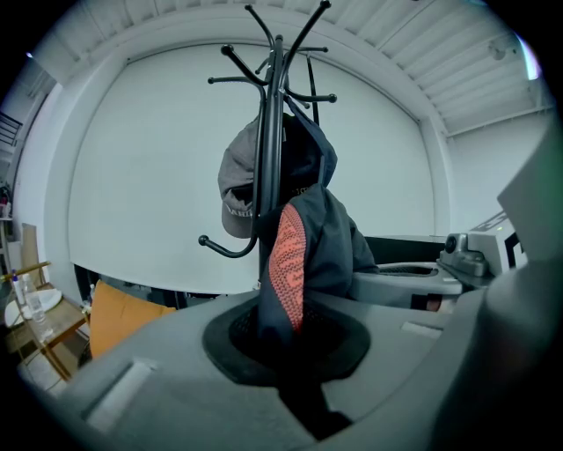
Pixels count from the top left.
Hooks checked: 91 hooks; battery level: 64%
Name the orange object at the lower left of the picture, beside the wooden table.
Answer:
An orange chair
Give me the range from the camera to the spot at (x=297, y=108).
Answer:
20.9 cm
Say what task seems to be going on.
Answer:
Hanging or removing items on a coat rack
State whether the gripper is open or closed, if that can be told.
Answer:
Can't tell for sure
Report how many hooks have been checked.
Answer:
91 hooks have been checked.
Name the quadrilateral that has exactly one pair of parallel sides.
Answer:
A trapezoid (trapezium)
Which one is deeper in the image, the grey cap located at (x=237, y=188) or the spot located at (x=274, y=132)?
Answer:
the grey cap
